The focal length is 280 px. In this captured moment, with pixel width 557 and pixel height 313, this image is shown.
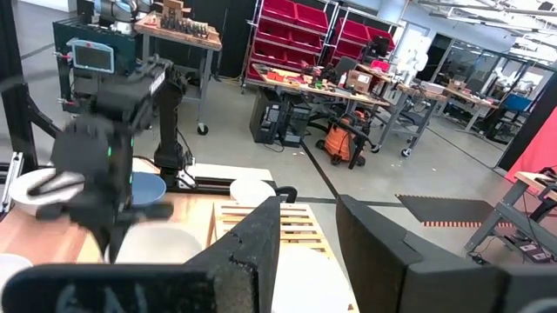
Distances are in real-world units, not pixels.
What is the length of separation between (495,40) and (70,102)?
6960 millimetres

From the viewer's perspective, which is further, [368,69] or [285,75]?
[368,69]

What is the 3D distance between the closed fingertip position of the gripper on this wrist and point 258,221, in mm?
32

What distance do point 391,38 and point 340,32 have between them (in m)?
0.816

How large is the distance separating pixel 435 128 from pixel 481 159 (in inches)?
48.03

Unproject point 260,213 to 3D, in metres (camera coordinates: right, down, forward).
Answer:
(-0.006, 0.017, 0.088)

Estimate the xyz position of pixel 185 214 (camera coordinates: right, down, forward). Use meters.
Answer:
(-0.277, 0.163, 0.843)

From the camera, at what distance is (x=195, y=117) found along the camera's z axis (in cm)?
351.7

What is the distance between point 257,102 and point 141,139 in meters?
1.385

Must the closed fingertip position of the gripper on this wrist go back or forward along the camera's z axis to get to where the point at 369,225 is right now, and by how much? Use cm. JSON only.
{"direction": "back", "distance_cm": 3.1}

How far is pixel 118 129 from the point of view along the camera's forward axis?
406 mm

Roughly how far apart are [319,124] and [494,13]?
4203mm

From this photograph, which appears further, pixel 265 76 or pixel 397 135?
pixel 397 135

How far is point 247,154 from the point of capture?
3045mm

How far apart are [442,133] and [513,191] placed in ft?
12.504

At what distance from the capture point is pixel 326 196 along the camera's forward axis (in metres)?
2.725

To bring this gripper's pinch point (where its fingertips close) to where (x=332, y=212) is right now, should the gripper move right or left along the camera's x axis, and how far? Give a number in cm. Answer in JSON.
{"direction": "right", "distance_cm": 45.8}

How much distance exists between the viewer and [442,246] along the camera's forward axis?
8.152ft

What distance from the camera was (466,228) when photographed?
2854 mm

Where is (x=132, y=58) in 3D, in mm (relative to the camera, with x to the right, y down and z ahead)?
(-1281, -887, 2467)

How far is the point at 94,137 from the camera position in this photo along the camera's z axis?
351mm

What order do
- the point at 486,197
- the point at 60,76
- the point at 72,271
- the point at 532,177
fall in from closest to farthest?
1. the point at 72,271
2. the point at 532,177
3. the point at 60,76
4. the point at 486,197

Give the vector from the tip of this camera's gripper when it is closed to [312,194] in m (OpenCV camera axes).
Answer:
(0.310, 0.308, 2.570)

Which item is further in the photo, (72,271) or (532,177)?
(532,177)

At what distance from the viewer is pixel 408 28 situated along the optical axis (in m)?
5.493

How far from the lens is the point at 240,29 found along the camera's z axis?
4374mm

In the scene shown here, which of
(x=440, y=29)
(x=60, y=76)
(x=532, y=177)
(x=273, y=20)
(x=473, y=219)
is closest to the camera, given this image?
(x=532, y=177)
